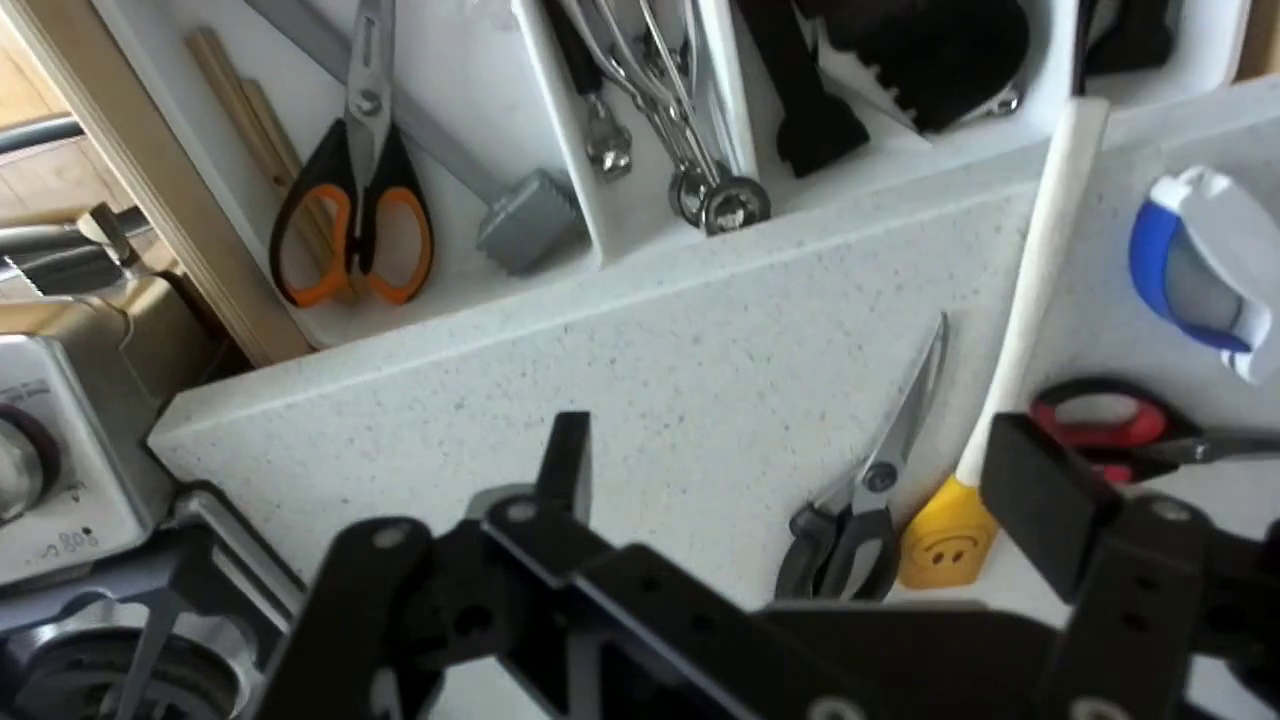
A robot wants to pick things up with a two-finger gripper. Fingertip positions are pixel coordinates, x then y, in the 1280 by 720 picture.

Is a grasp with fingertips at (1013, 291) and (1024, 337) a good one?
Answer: No

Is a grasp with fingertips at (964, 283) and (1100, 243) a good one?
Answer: Yes

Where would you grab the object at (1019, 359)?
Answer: [[995, 263], [1071, 255]]

